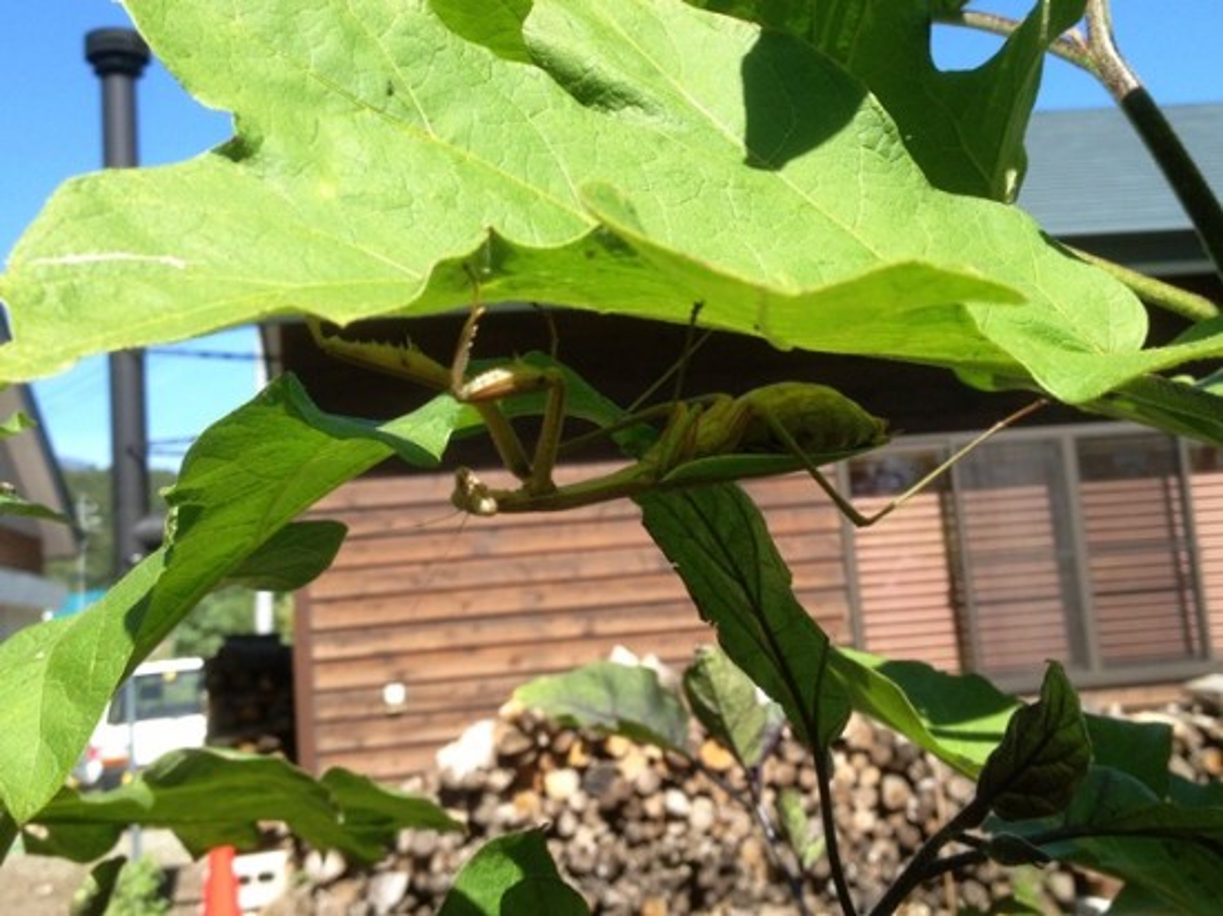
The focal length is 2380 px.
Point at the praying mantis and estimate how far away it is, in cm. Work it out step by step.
Location: (677, 445)
Edges: (316, 339), (1030, 412)
Size in the image = √((1030 - 316)² + (412 - 339)²) = 718 px
Real size ≈ 12.9 cm
Depth = focal length · real size / size in the image = 2380 · 12.9 / 718 = 42.8 cm
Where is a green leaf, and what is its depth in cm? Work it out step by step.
Location: (236, 810)
Edges: (36, 819), (441, 810)
Size in the image = √((441 - 36)² + (819 - 810)²) = 405 px
Real size ≈ 11.3 cm
Depth = focal length · real size / size in the image = 2380 · 11.3 / 405 = 66.4 cm
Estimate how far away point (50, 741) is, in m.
0.418
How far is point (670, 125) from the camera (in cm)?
38.7
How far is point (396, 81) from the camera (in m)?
0.378
